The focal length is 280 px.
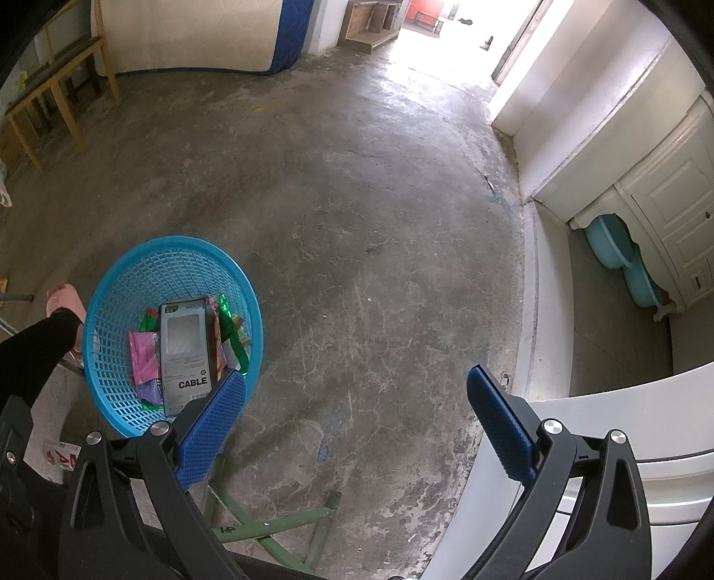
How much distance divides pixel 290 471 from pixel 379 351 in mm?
281

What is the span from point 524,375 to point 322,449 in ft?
1.482

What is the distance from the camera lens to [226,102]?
2.306 ft

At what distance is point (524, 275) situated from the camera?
65.2cm

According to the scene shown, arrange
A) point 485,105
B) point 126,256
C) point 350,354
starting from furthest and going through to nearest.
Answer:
1. point 485,105
2. point 350,354
3. point 126,256

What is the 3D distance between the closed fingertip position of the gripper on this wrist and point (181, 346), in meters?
0.321

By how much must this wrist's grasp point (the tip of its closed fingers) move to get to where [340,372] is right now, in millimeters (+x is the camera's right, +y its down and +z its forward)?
(-25, 102, 355)

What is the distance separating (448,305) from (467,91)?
1.324 meters

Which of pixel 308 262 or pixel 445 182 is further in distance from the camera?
pixel 445 182

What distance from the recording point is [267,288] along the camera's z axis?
51.2 centimetres

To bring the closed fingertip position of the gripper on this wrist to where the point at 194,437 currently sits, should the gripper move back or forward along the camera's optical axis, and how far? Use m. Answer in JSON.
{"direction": "back", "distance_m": 0.062}

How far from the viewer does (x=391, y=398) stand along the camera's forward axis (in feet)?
1.591

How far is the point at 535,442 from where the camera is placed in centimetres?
5.9

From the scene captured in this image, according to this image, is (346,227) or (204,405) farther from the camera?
(346,227)

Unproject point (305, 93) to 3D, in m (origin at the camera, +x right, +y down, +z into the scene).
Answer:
(-0.170, -0.722, 0.780)

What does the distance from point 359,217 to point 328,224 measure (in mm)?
76

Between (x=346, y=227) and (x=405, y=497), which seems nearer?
(x=405, y=497)

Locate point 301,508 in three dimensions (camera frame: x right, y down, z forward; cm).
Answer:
(-9.3, 38.3, 37.7)

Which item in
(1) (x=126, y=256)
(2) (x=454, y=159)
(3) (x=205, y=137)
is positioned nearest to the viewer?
(1) (x=126, y=256)

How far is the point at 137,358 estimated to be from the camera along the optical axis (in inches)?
11.66

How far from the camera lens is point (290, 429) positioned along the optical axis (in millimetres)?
431

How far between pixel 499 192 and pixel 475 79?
1224 millimetres

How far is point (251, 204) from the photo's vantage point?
1.875 ft

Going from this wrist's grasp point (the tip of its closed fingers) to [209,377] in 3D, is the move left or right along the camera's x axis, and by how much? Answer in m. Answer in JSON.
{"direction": "left", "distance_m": 0.190}

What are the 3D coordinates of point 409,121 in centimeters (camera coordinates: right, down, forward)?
(20.1, -62.0, 82.1)

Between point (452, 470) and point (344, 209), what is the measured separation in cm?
61.6

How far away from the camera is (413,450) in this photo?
1.492 ft
